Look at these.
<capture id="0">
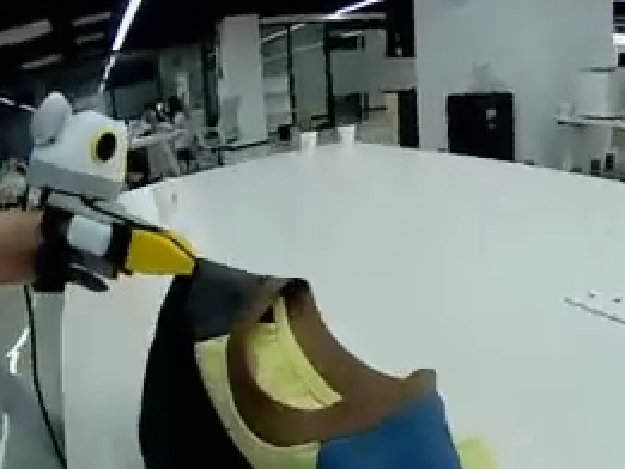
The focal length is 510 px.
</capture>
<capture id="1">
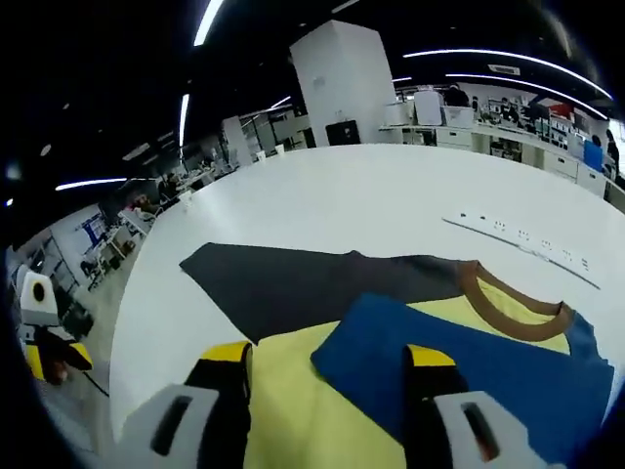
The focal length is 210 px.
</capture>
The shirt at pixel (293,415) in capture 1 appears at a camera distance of 0.1 m.
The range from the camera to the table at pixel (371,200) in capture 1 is 0.4 m.
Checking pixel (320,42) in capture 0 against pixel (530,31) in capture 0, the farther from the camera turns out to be pixel (320,42) in capture 0.
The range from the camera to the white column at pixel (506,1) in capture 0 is 2.7 m.
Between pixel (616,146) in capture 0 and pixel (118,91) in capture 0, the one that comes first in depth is pixel (616,146) in capture 0.
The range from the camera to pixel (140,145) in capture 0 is 5.2 m.
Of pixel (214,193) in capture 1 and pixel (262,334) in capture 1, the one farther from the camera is pixel (214,193) in capture 1.
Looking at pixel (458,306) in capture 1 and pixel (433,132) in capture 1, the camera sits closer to pixel (458,306) in capture 1.
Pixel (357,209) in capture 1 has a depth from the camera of 0.3 m.
